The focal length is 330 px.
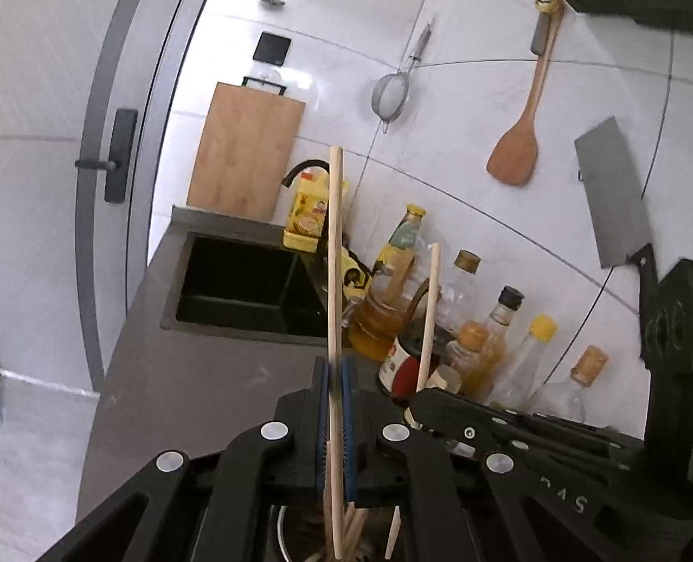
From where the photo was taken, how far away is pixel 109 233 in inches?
33.34

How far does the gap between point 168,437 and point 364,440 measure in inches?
13.92

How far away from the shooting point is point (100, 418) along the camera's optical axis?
0.295m

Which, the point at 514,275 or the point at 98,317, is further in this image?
the point at 98,317

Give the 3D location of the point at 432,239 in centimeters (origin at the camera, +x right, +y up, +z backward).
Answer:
(17.1, 8.3, -64.5)

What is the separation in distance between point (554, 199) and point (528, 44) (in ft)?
1.019

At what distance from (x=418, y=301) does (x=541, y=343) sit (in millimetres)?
192

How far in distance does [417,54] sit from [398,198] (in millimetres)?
424

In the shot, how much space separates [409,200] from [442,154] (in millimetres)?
138

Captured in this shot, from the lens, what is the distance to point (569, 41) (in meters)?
0.340

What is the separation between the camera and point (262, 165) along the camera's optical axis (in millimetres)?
873

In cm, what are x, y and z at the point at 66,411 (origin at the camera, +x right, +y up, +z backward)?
(-118.9, -55.6, -97.1)

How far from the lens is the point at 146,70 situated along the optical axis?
0.661 m

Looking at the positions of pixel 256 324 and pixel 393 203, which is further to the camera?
pixel 256 324

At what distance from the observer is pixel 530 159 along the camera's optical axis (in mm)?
427

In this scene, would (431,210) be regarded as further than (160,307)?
Yes

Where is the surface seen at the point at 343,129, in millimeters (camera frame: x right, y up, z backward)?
(-7, 445, -912)

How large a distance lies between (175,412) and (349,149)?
844 millimetres

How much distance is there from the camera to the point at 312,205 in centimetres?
93.0

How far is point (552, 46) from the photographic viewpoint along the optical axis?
37.1 cm

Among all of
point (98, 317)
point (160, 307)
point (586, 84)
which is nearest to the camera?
point (586, 84)

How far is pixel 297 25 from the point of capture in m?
0.714

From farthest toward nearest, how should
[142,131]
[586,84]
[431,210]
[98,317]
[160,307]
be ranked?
[98,317], [142,131], [431,210], [160,307], [586,84]
